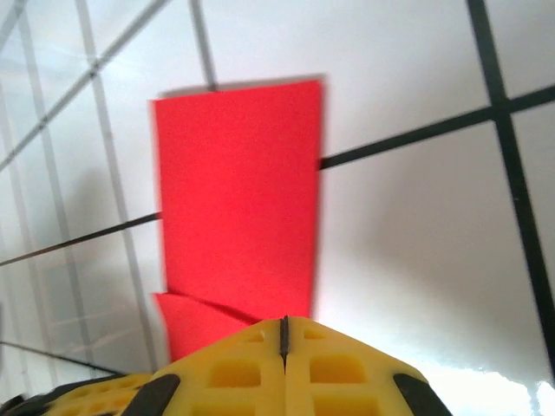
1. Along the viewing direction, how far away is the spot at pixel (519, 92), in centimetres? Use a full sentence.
The depth of the spot at pixel (519, 92) is 8.4 centimetres.
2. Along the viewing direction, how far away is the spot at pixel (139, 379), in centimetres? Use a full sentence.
The depth of the spot at pixel (139, 379) is 19.5 centimetres.
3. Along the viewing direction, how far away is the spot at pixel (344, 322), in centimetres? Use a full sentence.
The depth of the spot at pixel (344, 322) is 12.2 centimetres.
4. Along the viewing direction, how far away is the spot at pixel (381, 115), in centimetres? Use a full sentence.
The depth of the spot at pixel (381, 115) is 10.6 centimetres.
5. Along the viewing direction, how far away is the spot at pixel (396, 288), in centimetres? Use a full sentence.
The depth of the spot at pixel (396, 288) is 10.9 centimetres.
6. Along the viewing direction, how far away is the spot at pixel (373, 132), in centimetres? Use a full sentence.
The depth of the spot at pixel (373, 132) is 10.8 centimetres.
